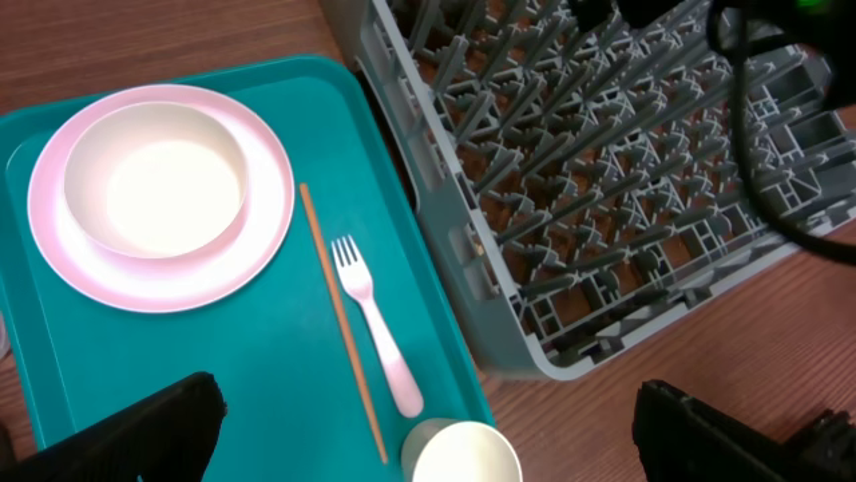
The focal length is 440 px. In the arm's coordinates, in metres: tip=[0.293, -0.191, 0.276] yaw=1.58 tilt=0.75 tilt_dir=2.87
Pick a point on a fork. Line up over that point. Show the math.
Fork: pixel (355, 276)
Spot straight below the gripper: (341, 365)
Error right in the image ≈ 0.007 m
Error up in the image ≈ 0.073 m
Image right, in the arm's axes = (cos(yaw), sin(yaw)) = (cos(1.58), sin(1.58)) = (-0.009, 1.000)
Image up, in the arm's axes = (-sin(yaw), cos(yaw)) = (-1.000, -0.009)
Move = error right × image right + error up × image up = 0.007 × (-0.009, 1.000) + 0.073 × (-1.000, -0.009) = (-0.073, 0.006) m
Goal = tip + move = (0.293, -0.191) + (-0.073, 0.006) = (0.220, -0.185) m
Length of the move = √((-0.073)² + 0.006²) = 0.073 m
Lined up before the move (within 0.02 m)? 0.073 ≥ 0.02, so no
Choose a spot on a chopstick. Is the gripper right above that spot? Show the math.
Chopstick: pixel (304, 188)
Spot straight below the gripper: (341, 365)
Error right in the image ≈ -0.041 m
Error up in the image ≈ 0.147 m
Image right, in the arm's axes = (cos(yaw), sin(yaw)) = (cos(1.58), sin(1.58)) = (-0.009, 1.000)
Image up, in the arm's axes = (-sin(yaw), cos(yaw)) = (-1.000, -0.009)
Move = error right × image right + error up × image up = -0.041 × (-0.009, 1.000) + 0.147 × (-1.000, -0.009) = (-0.147, -0.042) m
Goal = tip + move = (0.293, -0.191) + (-0.147, -0.042) = (0.146, -0.233) m
Length of the move = √((-0.147)² + (-0.042)²) = 0.153 m
Lined up (within 0.02 m)? 0.153 ≥ 0.02, so no
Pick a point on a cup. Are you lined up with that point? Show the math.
Cup: pixel (456, 450)
Spot straight below the gripper: (341, 365)
Error right in the image ≈ 0.072 m
Error up in the image ≈ -0.052 m
Image right, in the arm's axes = (cos(yaw), sin(yaw)) = (cos(1.58), sin(1.58)) = (-0.009, 1.000)
Image up, in the arm's axes = (-sin(yaw), cos(yaw)) = (-1.000, -0.009)
Move = error right × image right + error up × image up = 0.072 × (-0.009, 1.000) + (-0.052) × (-1.000, -0.009) = (0.051, 0.072) m
Goal = tip + move = (0.293, -0.191) + (0.051, 0.072) = (0.344, -0.119) m
Length of the move = √(0.051² + 0.072²) = 0.088 m
Lined up (within 0.02 m)? 0.088 ≥ 0.02, so no
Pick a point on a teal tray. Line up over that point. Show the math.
Teal tray: pixel (99, 354)
Spot straight below the gripper: (341, 365)
Error right in the image ≈ -0.176 m
Error up in the image ≈ 0.006 m
Image right, in the arm's axes = (cos(yaw), sin(yaw)) = (cos(1.58), sin(1.58)) = (-0.009, 1.000)
Image up, in the arm's axes = (-sin(yaw), cos(yaw)) = (-1.000, -0.009)
Move = error right × image right + error up × image up = -0.176 × (-0.009, 1.000) + 0.006 × (-1.000, -0.009) = (-0.004, -0.176) m
Goal = tip + move = (0.293, -0.191) + (-0.004, -0.176) = (0.289, -0.367) m
Length of the move = √((-0.004)² + (-0.176)²) = 0.176 m
Lined up before the move (within 0.02 m)? 0.176 ≥ 0.02, so no
